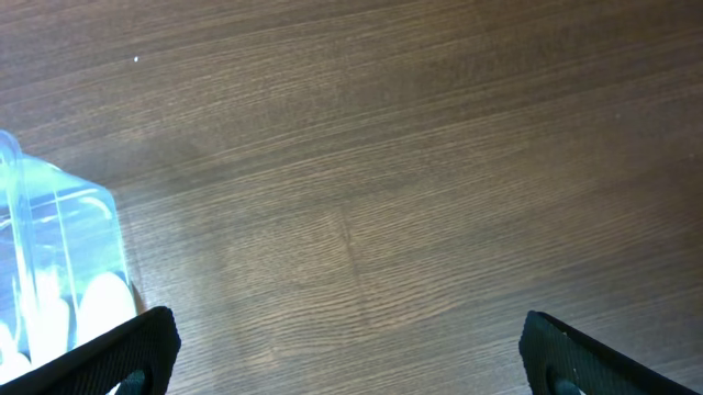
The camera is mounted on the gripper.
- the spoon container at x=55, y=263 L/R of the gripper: left
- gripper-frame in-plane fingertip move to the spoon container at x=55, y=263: 22.6 centimetres to the left / 8.9 centimetres down
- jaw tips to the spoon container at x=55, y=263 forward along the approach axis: 15.1 centimetres
